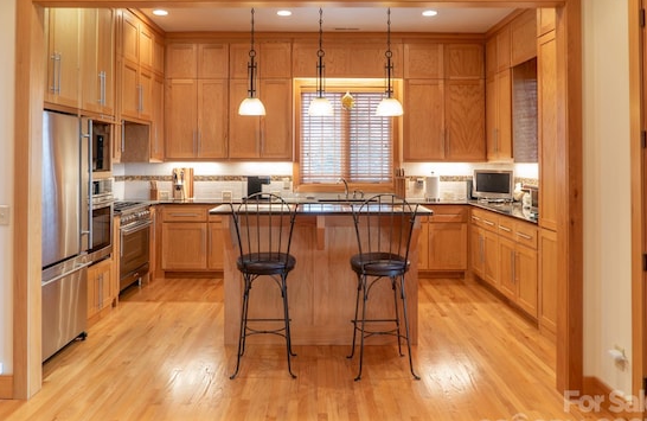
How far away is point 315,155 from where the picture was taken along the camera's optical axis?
6731mm

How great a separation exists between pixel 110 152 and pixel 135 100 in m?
1.08

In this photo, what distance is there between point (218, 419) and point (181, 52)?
4950mm

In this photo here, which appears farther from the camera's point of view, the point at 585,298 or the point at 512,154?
the point at 512,154

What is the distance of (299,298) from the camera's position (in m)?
3.84

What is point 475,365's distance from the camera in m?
3.48

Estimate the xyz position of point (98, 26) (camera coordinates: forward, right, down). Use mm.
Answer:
(4268, -1928, -1576)

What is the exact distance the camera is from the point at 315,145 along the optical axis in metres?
6.72

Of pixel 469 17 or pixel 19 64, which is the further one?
pixel 469 17

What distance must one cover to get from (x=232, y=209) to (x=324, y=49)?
3.51 meters

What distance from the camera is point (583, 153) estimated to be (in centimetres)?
296

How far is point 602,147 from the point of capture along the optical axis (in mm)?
2896

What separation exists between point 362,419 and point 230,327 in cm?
146

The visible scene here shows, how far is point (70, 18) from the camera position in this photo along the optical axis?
3.66 meters

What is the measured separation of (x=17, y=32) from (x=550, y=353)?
4.09 meters

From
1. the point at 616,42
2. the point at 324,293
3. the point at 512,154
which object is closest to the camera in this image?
the point at 616,42

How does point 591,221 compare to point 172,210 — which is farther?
point 172,210

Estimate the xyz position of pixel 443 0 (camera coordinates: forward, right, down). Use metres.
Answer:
(2.94, 0.69, -1.21)

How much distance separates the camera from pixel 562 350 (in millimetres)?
3038

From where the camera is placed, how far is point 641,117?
8.38ft

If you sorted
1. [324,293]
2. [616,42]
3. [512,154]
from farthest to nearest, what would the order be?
[512,154] → [324,293] → [616,42]

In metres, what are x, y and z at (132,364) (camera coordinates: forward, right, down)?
(3.43, -1.32, 1.06)

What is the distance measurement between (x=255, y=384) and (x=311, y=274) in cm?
99
